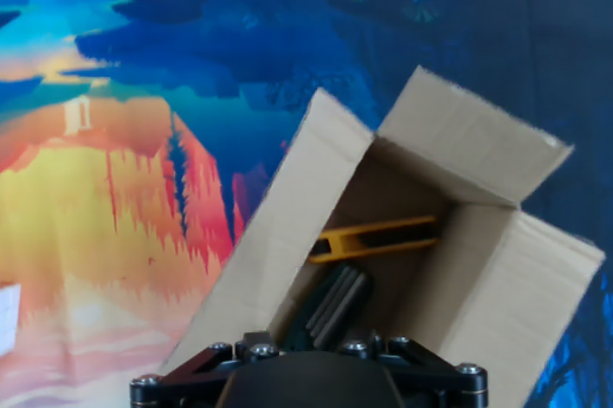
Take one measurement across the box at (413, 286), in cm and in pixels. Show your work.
True span ≈ 19.8 cm
Edges: (261, 203), (547, 359)
Apparent span = √((547 - 261)² + (359 - 203)²) = 326 px
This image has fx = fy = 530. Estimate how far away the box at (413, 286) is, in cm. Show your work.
Distance from the camera = focal length · true span / apparent span = 530 · 19.8 / 326 = 32.2 cm
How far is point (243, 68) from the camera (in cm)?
47.4
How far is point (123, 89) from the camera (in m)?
0.467
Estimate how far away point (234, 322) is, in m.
0.324
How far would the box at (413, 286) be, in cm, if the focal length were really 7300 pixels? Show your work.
Distance from the camera = focal length · true span / apparent span = 7300 · 19.8 / 326 = 443.4 cm
